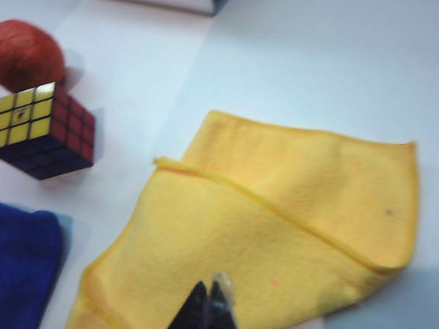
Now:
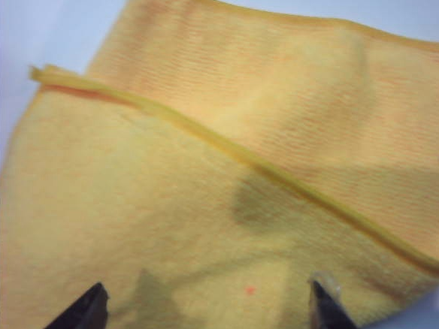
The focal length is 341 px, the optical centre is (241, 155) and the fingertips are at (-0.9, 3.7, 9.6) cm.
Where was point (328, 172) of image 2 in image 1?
[319, 217]
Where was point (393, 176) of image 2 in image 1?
[359, 221]
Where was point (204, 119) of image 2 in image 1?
[247, 186]
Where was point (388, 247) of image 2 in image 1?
[351, 258]
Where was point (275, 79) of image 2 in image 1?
[286, 164]
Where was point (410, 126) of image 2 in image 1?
[367, 191]
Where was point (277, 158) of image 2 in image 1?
[288, 207]
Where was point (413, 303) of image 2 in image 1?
[370, 293]
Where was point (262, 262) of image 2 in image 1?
[280, 266]
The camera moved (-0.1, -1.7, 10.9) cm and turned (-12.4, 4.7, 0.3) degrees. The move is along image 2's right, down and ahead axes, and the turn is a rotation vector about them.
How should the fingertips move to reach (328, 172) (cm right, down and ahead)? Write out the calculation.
Match in image 1: (319, 217)
Lens distortion: small
With the camera's turn undone = (319, 217) rotated by (12.4, -4.7, -0.3) degrees = (289, 142)
Shift in x = 289 - 328 = -39 px
Pixels from centre = 289 - 241 = 48 px
Depth = (focal length * move right - pixels from centre * move ahead) / shift = (341 * (-0.1) - 48 * 10.9) / (-39) = (-34.1 - 523.2) / (-39) = -557.3 / (-39) = 14.3 cm
Right of the camera = (x - centre x) * depth / focal length = (328 - 241) * 14.3 / 341 = 3.6 cm
Down from the camera = (y - centre y) * depth / focal length = (172 - 155) * 14.3 / 341 = 0.7 cm
Offset = (right, down, depth) - fingertips = (3.6, 0.7, 14.3) - (-0.9, 3.7, 9.6) = (4.5, -3.0, 4.7) cm
Would closing now pinch that exact spot? no
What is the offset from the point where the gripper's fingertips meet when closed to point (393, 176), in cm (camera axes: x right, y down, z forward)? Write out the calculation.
Match in image 1: (359, 221)
Lens distortion: small
With the camera's turn undone = (359, 221) rotated by (12.4, -4.7, -0.3) degrees = (327, 145)
Shift in x = 327 - 393 = -66 px
Pixels from centre = 327 - 241 = 86 px
Depth = (focal length * move right - pixels from centre * move ahead) / shift = (341 * (-0.1) - 86 * 10.9) / (-66) = (-34.1 - 937.4) / (-66) = -971.5 / (-66) = 14.7 cm
Right of the camera = (x - centre x) * depth / focal length = (393 - 241) * 14.7 / 341 = 6.6 cm
Down from the camera = (y - centre y) * depth / focal length = (176 - 155) * 14.7 / 341 = 0.9 cm
Offset = (right, down, depth) - fingertips = (6.6, 0.9, 14.7) - (-0.9, 3.7, 9.6) = (7.5, -2.8, 5.1) cm
Would closing now pinch that exact spot? no
